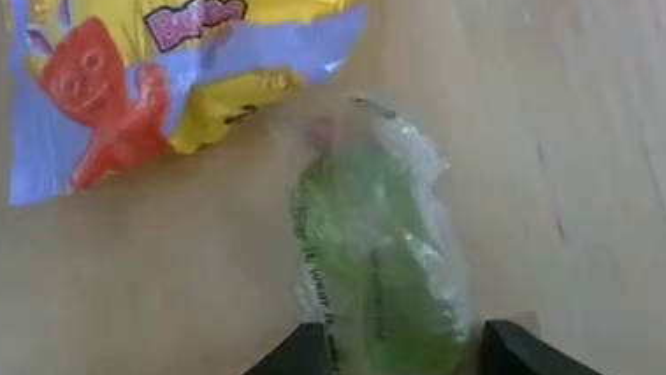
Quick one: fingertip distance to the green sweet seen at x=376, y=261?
2.2 cm.
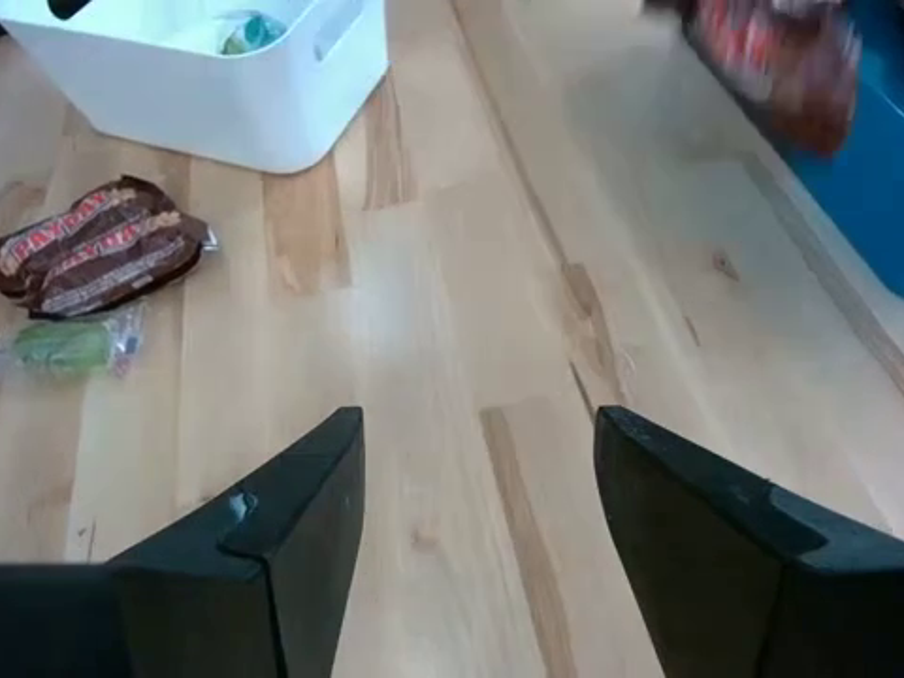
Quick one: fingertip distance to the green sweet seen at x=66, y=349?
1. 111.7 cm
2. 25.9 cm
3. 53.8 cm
2. 25.9 cm
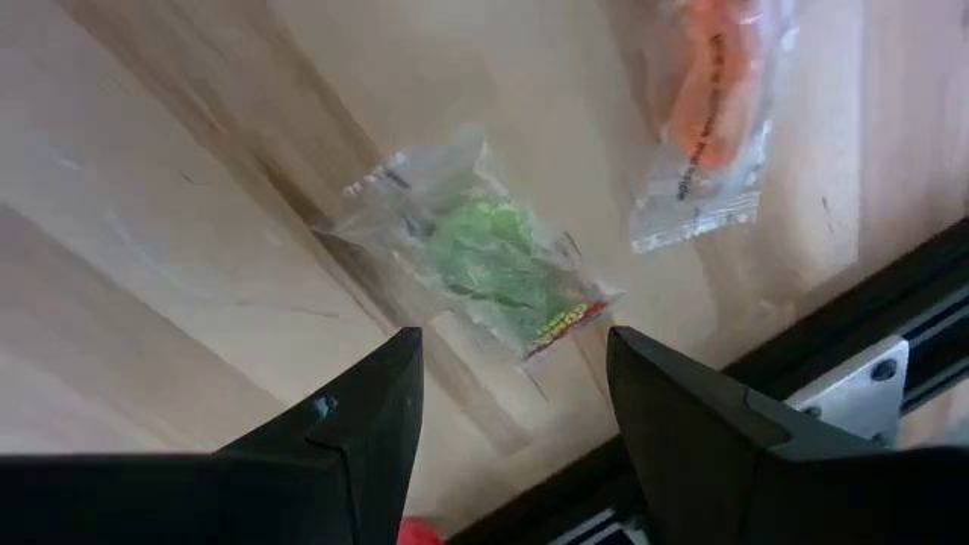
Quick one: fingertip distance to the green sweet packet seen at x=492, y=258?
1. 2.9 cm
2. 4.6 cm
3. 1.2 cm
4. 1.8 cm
1. 2.9 cm
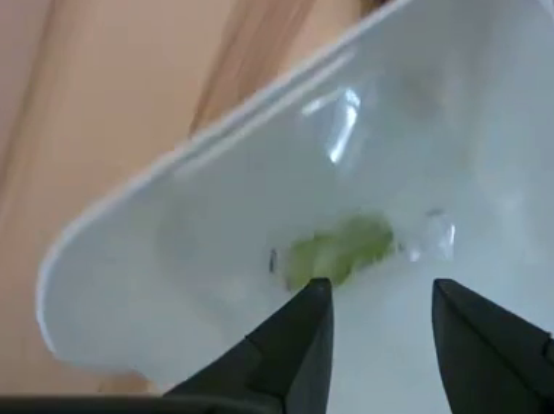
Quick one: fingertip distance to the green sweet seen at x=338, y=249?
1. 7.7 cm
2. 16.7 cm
1. 7.7 cm
